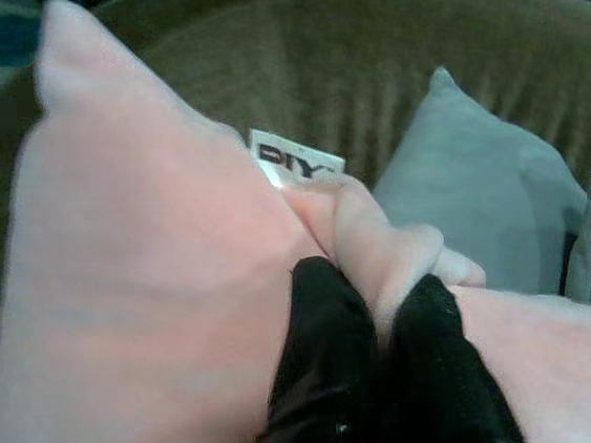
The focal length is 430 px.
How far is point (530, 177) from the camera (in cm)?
35.6
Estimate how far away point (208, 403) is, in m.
0.086
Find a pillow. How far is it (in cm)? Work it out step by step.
Position in the image: (467, 173)
Opposite edges: (404, 137), (569, 245)
Size in the image = √((569 - 404)² + (245 - 137)²) = 197 px
Actual size ≈ 16.6 cm
Depth = focal length · actual size / size in the image = 430 · 16.6 / 197 = 36.2 cm
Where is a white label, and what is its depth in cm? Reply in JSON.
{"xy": [278, 154], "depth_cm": 40.5}
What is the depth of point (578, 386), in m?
0.094
